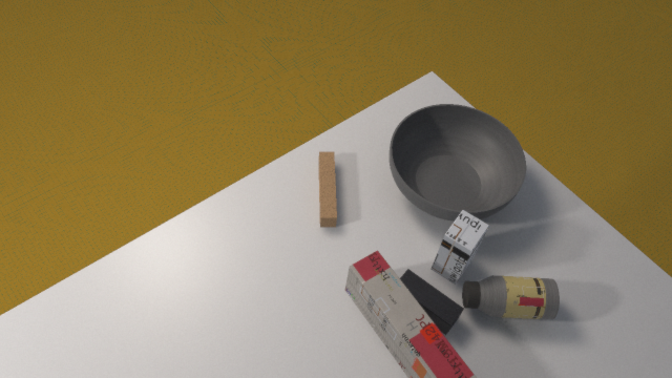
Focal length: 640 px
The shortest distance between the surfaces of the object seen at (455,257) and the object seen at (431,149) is 0.4 inches.
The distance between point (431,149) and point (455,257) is 7.5 inches.
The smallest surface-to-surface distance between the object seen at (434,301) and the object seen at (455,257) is 1.2 inches.
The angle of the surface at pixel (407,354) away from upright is 1 degree.
